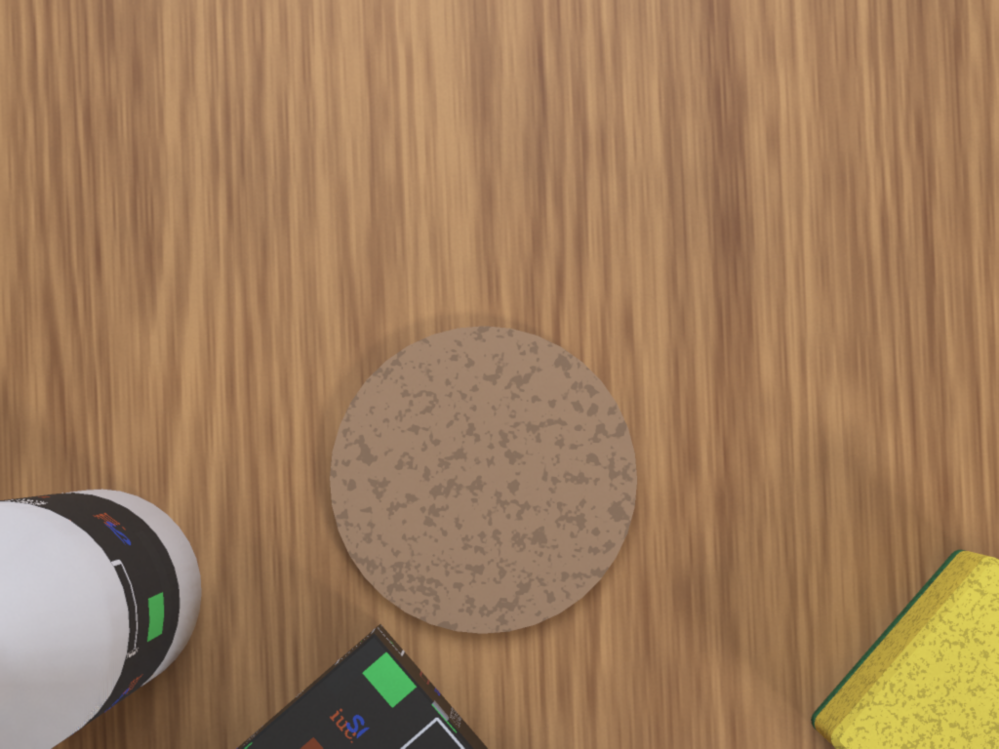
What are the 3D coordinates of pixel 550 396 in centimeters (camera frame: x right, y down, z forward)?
(1.5, 0.6, 58.7)

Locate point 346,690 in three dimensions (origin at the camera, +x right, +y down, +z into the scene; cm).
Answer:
(-4.2, 8.8, 55.8)

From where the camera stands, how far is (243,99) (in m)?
0.594

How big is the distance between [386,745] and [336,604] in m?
0.051

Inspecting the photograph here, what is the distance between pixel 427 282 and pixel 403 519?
0.230 ft

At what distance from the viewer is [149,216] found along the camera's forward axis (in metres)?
0.592

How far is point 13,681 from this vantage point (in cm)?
41.6

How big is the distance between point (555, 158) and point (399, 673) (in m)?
0.158

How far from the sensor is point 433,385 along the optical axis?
1.925 ft

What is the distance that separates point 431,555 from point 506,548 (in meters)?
0.022

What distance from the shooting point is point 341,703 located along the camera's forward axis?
0.557 metres

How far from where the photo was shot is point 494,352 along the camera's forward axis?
1.926 feet

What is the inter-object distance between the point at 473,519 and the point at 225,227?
0.371ft

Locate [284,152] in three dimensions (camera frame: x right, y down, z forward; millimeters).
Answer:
(-64, -66, 593)

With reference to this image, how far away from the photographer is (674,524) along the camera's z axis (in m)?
0.589

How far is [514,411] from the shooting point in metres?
0.586

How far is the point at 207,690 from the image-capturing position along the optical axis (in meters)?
0.588

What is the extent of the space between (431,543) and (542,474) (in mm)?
38
